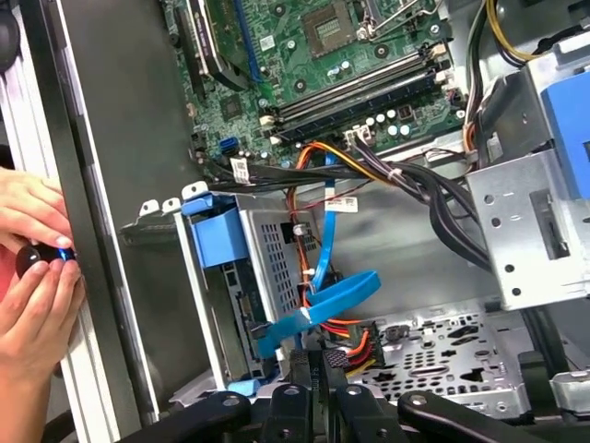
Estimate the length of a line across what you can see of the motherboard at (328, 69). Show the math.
Actual span ≈ 25.0 cm
Edge pixels: (184, 89), (447, 53)
Span in pixels = √((447 − 184)² + (89 − 53)²) = 265 px
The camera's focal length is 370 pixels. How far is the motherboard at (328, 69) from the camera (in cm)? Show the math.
Distance = focal length × actual span / span in pixels = 370 × 25.0 / 265 = 34.9 cm
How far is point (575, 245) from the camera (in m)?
0.145
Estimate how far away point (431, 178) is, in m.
0.237
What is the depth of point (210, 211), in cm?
21.3
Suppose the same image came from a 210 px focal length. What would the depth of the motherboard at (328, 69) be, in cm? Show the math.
Distance = focal length × actual span / span in pixels = 210 × 25.0 / 265 = 19.8 cm
